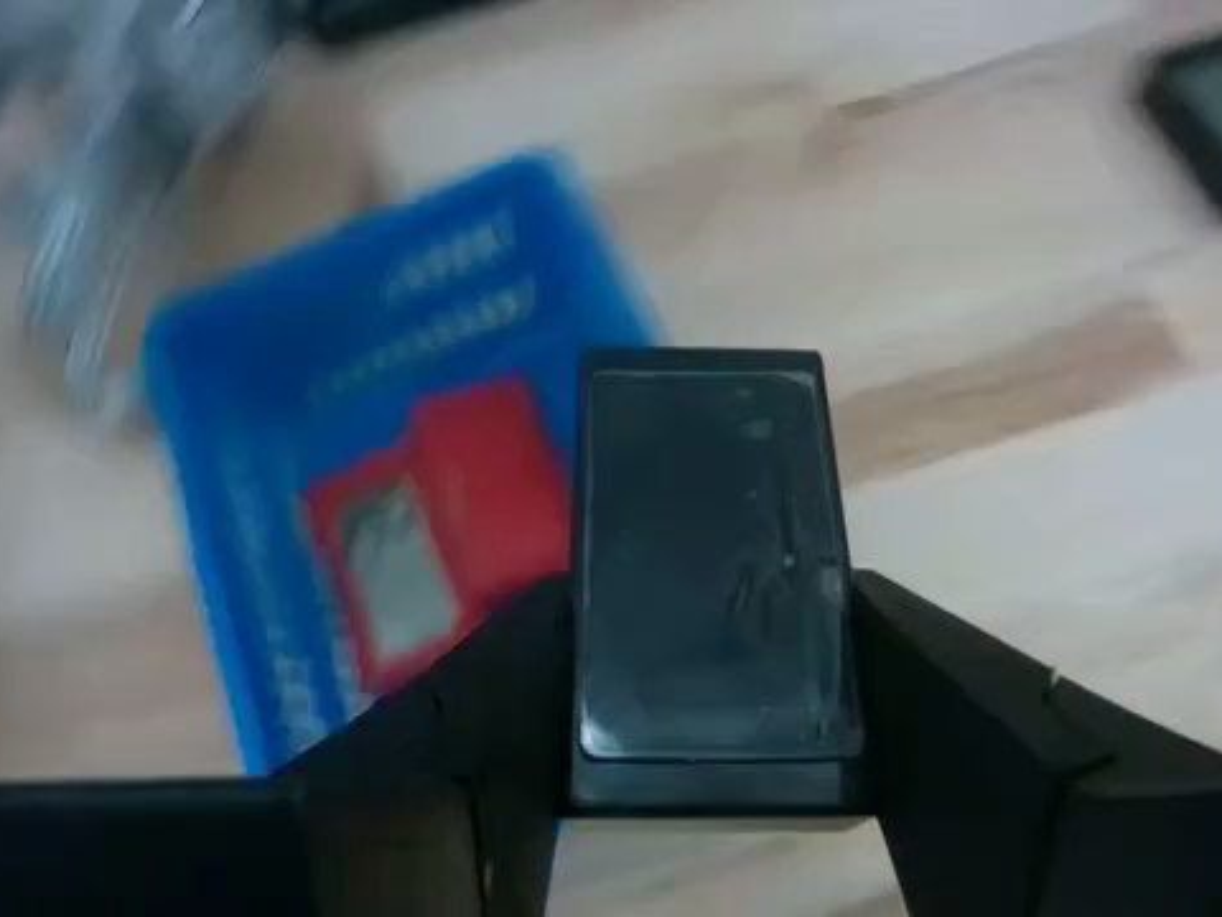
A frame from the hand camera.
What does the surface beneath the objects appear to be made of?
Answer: The surface appears to be made of light-coloured wood.
How wide does the hand have to open to take the black block @ (709, 561)? Write numbers in words.
Answer: thirty-three millimetres
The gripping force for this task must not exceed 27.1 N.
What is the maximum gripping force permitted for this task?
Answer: 27.1 N
Order the black block @ (709, 561) and the item @ (268, 485) by distance to the camera: which is closest?
Answer: the black block
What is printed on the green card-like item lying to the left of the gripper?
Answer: The card-like item to the left is blue rather than green, and it bears blurred pale lettering and a red shape.
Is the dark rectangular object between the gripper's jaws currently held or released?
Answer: It appears to be held between the two jaws.
